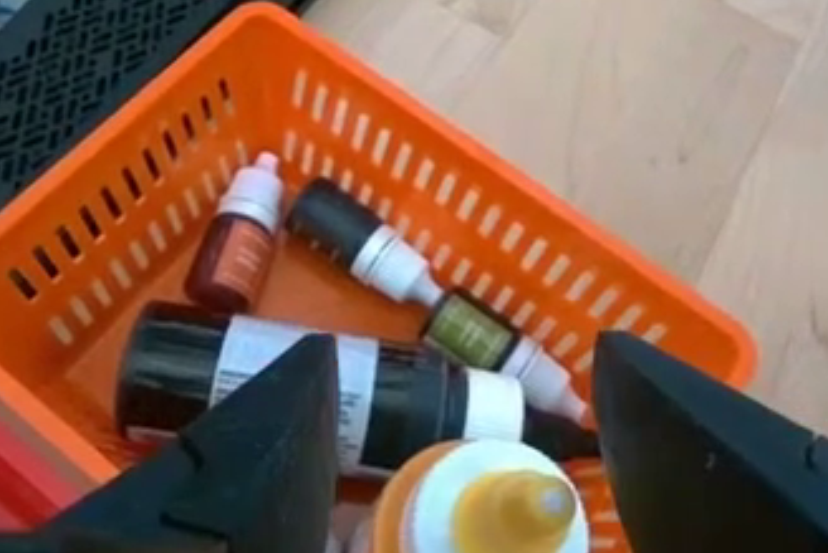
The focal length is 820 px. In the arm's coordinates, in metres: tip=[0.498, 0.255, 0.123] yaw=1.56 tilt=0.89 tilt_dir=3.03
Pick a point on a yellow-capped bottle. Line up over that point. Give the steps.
Yellow-capped bottle: pixel (485, 529)
Spot straight below the gripper: (422, 432)
Error right in the image ≈ 0.006 m
Error up in the image ≈ -0.018 m
Image right, in the arm's axes = (cos(yaw), sin(yaw)) = (cos(1.56), sin(1.56)) = (0.011, 1.000)
Image up, in the arm's axes = (-sin(yaw), cos(yaw)) = (-1.000, 0.011)
Move = error right × image right + error up × image up = 0.006 × (0.011, 1.000) + (-0.018) × (-1.000, 0.011) = (0.018, 0.006) m
Target = tip + move = (0.498, 0.255) + (0.018, 0.006) = (0.516, 0.261) m
Length of the move = √(0.018² + 0.006²) = 0.019 m
Lined up already (within 0.02 m)? 0.019 < 0.02, so yes
